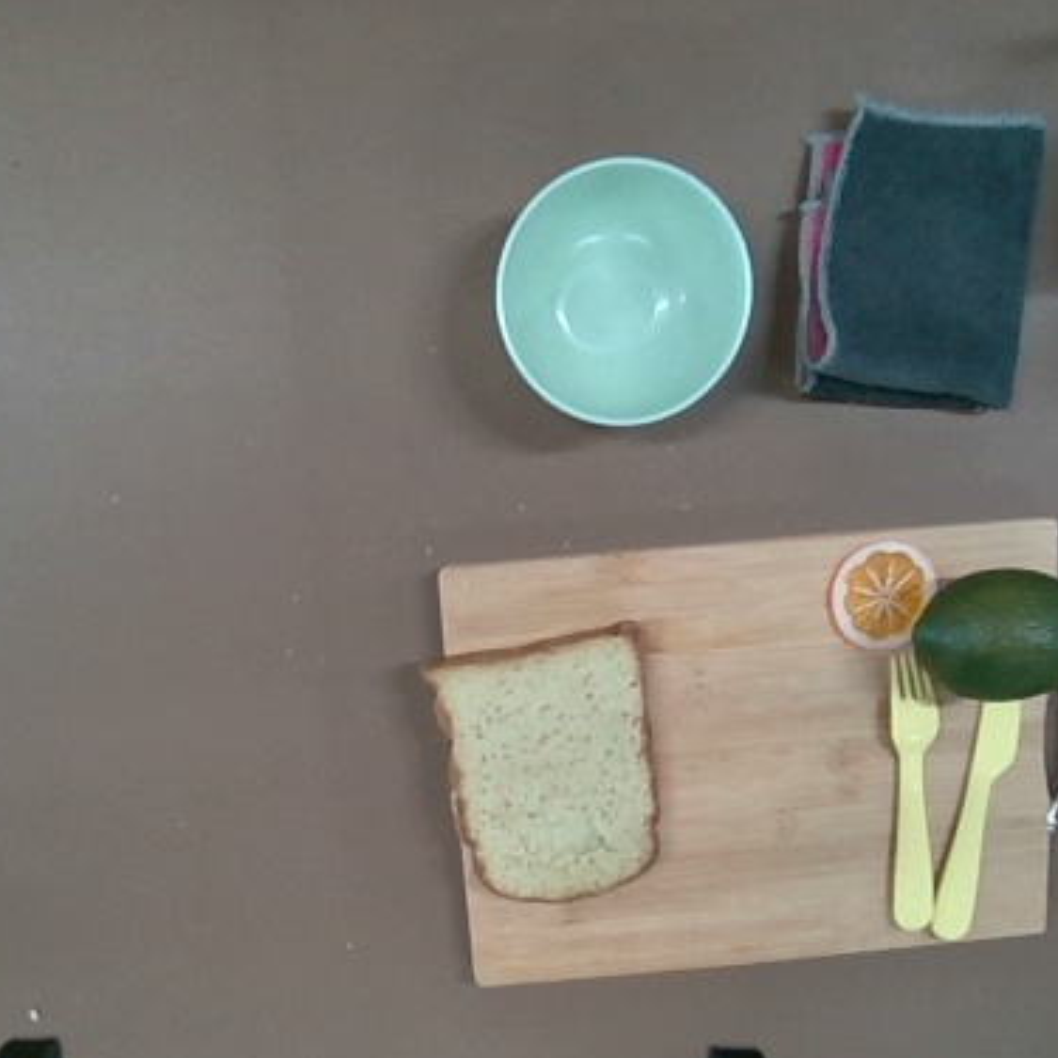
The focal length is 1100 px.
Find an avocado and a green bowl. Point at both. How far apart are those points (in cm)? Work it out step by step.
Avocado: pixel (1002, 630), depth ≈ 52.7 cm
Green bowl: pixel (624, 277), depth ≈ 54.4 cm
Offset in the image plane ≈ 25.3 cm
Depth offset = 54.4 - 52.7 = 1.7 cm
Total distance = √(offset in the image plane² + depth offset²) = √(25.3² + 1.7²) = 25.4 cm
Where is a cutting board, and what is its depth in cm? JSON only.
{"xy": [777, 768], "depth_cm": 59.8}
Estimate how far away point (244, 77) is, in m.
0.54
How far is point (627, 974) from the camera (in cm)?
63.2
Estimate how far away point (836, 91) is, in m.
0.54
